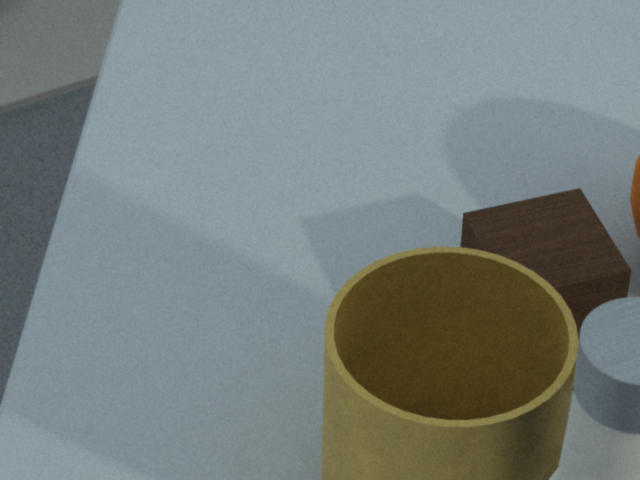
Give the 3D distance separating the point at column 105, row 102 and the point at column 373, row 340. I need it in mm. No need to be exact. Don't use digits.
two hundred twenty-eight millimetres
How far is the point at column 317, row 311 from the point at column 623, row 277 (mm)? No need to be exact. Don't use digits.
one hundred twenty-four millimetres
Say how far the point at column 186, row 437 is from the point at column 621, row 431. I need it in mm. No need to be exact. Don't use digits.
three hundred ten millimetres
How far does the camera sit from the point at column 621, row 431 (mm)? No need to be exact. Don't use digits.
five hundred thirty-four millimetres
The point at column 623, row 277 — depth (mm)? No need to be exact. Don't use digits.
eight hundred eighteen millimetres
